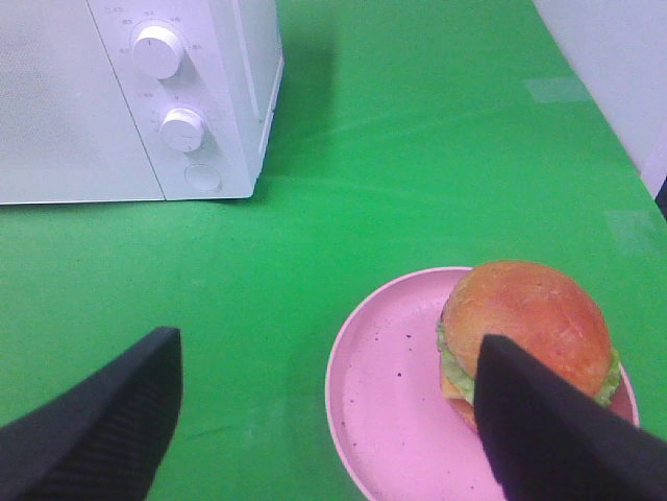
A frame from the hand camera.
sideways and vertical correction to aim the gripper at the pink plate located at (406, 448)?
Right: 5 cm / down: 20 cm.
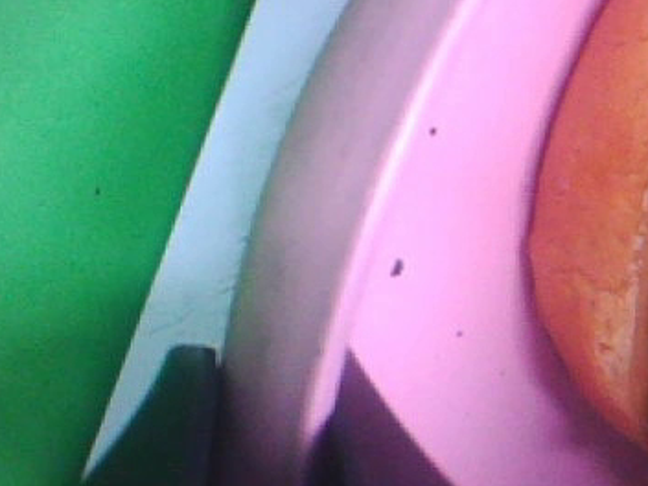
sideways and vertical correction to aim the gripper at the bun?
Right: 6 cm / up: 0 cm.
